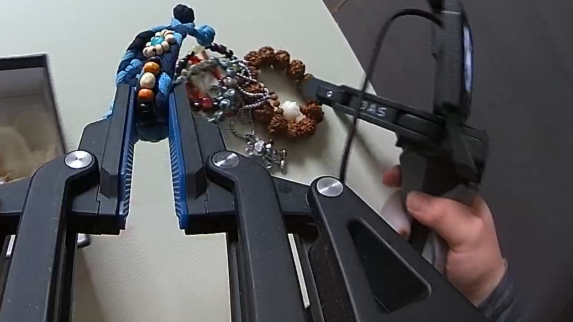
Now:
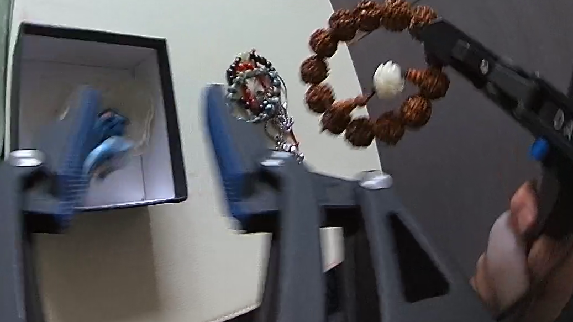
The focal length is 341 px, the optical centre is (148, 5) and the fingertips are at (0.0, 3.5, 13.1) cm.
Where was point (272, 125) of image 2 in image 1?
[240, 122]
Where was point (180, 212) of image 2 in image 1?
[126, 248]
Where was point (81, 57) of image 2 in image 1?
out of view
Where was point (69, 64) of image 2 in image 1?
out of view
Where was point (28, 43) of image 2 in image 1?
out of view
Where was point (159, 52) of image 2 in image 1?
[45, 70]
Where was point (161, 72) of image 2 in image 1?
[49, 91]
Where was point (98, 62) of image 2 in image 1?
out of view
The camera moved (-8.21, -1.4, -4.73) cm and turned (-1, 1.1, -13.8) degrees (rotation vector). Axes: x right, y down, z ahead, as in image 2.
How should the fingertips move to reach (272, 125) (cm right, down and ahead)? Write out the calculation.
Match in image 1: (240, 122)
Lens distortion: too large to triangulate
Depth by eye ≈ 31.8 cm
Right of the camera ≈ 12.7 cm
Down from the camera ≈ 12.3 cm
From the fingertips = (right, down, depth) − fingertips = (12.7, 12.3, 31.8) − (0.0, 3.5, 13.1) = (12.7, 8.8, 18.7) cm
Between the fingers? no
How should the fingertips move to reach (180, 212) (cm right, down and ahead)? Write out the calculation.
Match in image 1: (126, 248)
Lens distortion: too large to triangulate
Depth by eye ≈ 23.4 cm
Right of the camera ≈ 2.6 cm
Down from the camera ≈ 16.4 cm
From the fingertips = (right, down, depth) − fingertips = (2.6, 16.4, 23.4) − (0.0, 3.5, 13.1) = (2.6, 12.9, 10.3) cm
Between the fingers? no
